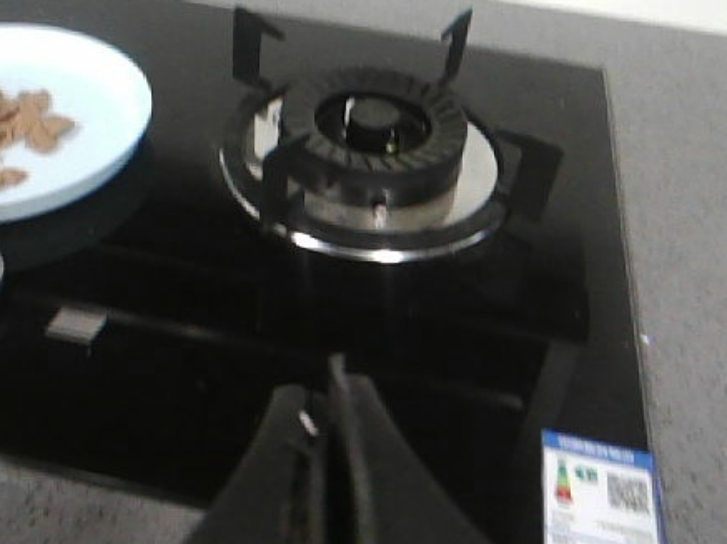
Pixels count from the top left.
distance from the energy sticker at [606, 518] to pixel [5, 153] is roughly 35.9 centimetres
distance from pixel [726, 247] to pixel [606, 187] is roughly 7.3 centimetres
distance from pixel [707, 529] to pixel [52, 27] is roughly 51.3 centimetres
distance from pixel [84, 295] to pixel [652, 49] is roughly 48.7 centimetres
